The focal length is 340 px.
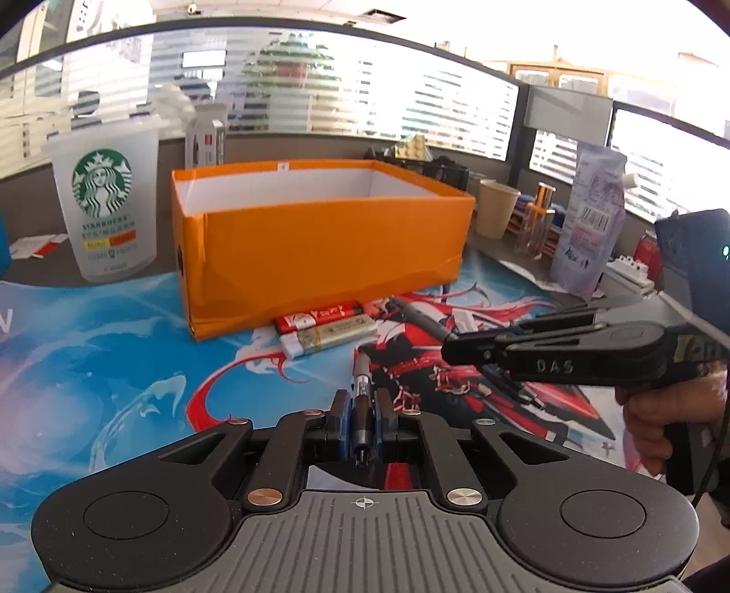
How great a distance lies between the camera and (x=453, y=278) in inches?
15.16

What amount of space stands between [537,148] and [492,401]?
71.8cm

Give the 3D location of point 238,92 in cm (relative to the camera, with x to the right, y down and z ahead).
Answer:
(-21.4, -37.3, 45.3)

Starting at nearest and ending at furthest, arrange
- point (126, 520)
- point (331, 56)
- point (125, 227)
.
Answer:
point (126, 520), point (125, 227), point (331, 56)

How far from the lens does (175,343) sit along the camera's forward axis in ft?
0.799

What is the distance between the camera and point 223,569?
4.0 cm

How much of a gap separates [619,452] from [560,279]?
0.991ft

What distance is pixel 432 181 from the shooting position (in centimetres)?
38.7

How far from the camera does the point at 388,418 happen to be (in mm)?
103

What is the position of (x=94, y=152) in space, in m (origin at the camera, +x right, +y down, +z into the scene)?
(-0.262, -0.157, 0.221)

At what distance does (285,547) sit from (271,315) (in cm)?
23.7

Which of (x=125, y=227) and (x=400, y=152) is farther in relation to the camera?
(x=400, y=152)

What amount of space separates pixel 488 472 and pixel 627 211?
67.9 cm

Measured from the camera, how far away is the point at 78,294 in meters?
0.270

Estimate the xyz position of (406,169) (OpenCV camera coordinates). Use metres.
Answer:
(0.067, -0.246, 0.536)

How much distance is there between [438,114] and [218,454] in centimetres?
72.7

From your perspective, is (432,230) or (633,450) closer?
(633,450)

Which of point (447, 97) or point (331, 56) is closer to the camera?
point (331, 56)

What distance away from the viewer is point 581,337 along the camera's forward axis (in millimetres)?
150

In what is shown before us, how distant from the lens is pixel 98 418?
167 mm

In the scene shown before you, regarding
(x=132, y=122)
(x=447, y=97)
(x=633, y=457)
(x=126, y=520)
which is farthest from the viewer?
(x=447, y=97)

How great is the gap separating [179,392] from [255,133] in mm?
475

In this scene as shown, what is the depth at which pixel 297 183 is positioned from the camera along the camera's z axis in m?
0.417
